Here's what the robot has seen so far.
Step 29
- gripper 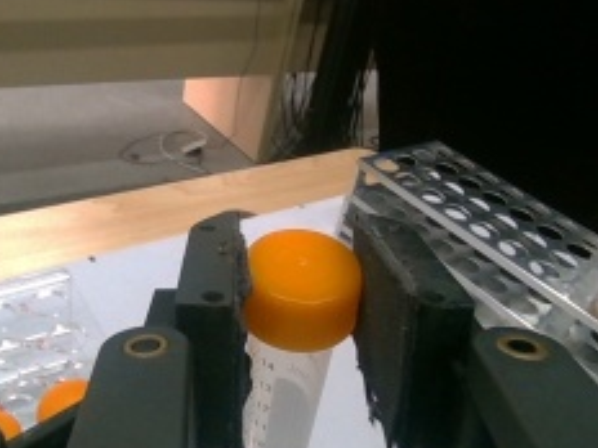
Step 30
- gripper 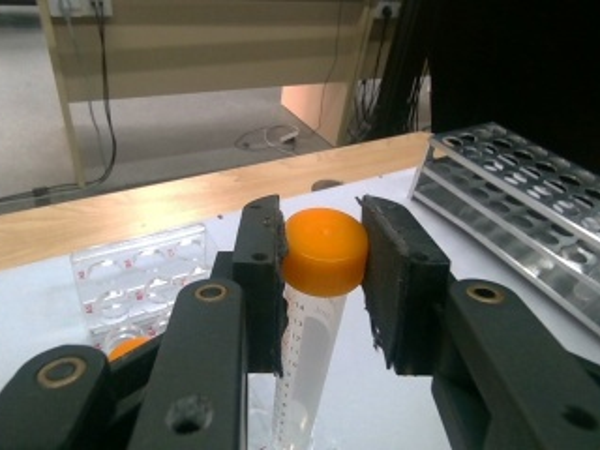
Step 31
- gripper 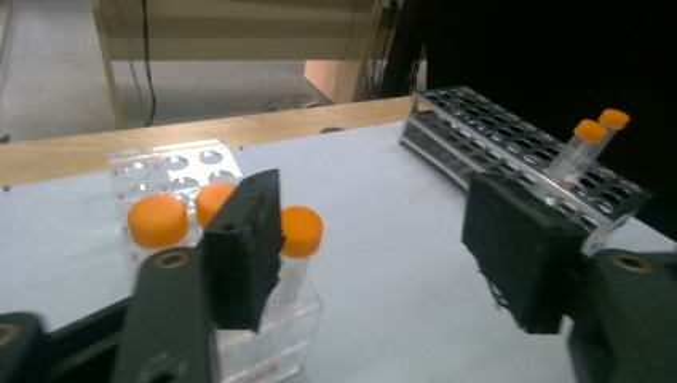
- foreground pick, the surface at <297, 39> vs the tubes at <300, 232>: tubes at <300, 232>
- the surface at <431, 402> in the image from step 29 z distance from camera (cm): 8.0
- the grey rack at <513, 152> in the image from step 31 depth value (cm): 34.0
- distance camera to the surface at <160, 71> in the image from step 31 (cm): 199.9
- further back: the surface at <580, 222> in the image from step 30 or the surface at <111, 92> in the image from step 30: surface at <111, 92> in the image from step 30
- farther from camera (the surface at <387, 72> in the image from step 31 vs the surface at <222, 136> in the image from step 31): surface at <387, 72> in the image from step 31
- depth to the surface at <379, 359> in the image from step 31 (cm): 22.9
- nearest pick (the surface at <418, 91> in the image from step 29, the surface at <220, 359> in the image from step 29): surface at <220, 359> in the image from step 29
